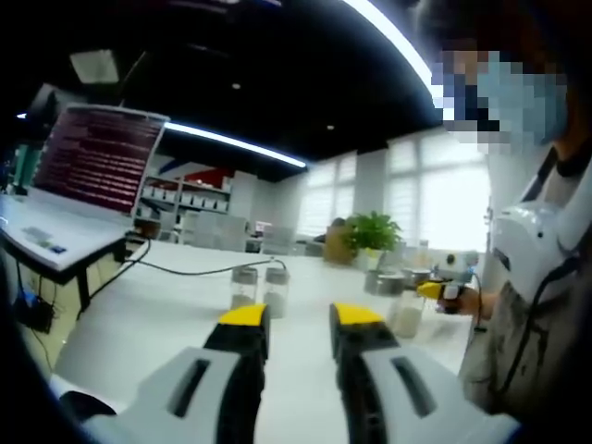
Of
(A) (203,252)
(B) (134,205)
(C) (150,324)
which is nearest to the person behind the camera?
(C) (150,324)

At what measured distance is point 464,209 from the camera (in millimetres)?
1793

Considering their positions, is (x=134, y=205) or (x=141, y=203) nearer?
(x=134, y=205)

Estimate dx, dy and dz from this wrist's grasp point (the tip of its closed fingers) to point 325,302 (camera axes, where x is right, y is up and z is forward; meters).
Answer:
(0.065, -0.159, 0.325)

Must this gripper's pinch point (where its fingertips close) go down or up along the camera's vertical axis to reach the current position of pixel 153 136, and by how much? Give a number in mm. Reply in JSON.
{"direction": "up", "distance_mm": 223}

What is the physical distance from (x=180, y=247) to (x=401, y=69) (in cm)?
278.3

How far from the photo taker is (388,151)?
2.940m

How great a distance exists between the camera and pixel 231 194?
5.196 metres

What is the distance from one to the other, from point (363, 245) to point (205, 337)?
3.498 feet

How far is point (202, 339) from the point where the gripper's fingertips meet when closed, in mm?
185

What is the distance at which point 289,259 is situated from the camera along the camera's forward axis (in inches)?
46.91

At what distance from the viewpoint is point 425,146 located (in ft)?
7.689

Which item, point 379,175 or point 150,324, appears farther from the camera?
point 379,175

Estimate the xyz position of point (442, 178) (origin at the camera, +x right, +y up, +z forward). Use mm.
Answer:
(1983, 564, 2100)

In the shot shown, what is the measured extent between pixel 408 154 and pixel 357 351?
324.5cm

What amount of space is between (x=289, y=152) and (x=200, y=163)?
2.611 meters

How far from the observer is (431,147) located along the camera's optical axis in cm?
224.9

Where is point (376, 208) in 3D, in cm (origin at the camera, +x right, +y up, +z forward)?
(127.2, 18.3, 305.3)

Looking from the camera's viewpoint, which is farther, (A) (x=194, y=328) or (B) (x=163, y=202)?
(B) (x=163, y=202)

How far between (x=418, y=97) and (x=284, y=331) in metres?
3.019

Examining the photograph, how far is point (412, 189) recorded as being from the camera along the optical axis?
8.264 ft

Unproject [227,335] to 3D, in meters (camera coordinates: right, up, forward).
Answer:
(-0.034, -0.053, 0.073)

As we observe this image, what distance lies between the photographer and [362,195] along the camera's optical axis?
131.53 inches

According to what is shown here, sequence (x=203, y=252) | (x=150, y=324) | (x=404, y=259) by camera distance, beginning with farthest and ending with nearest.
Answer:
(x=404, y=259) > (x=203, y=252) > (x=150, y=324)

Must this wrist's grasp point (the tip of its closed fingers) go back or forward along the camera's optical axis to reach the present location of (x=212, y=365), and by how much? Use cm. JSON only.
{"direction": "back", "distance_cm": 7.6}

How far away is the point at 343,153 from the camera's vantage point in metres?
3.873

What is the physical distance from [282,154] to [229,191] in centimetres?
188.7
